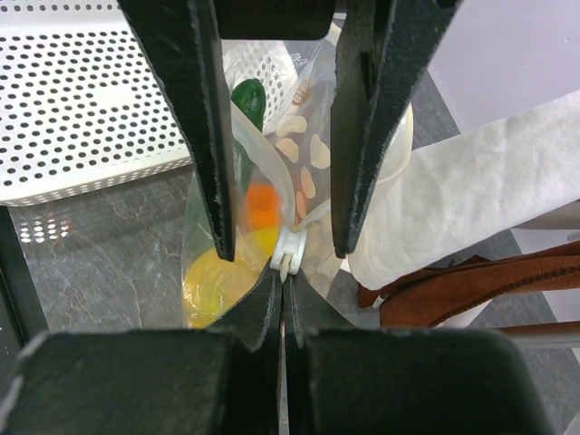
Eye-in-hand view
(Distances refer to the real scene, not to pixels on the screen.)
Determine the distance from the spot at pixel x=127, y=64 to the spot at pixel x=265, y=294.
About 40.6 cm
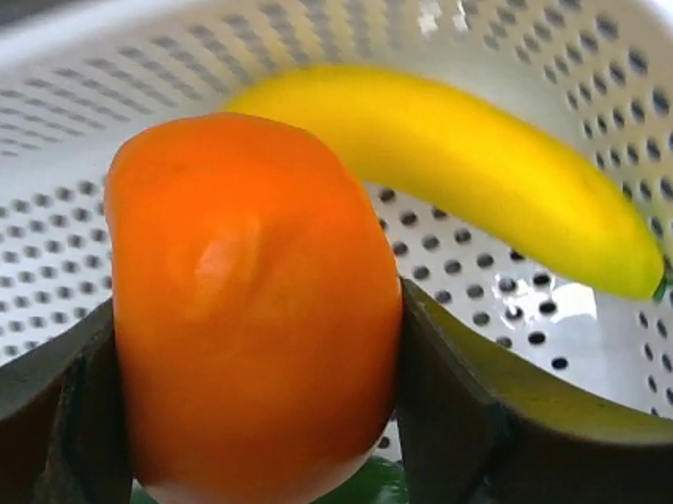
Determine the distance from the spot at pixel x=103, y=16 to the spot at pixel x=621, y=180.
About 16.3 cm
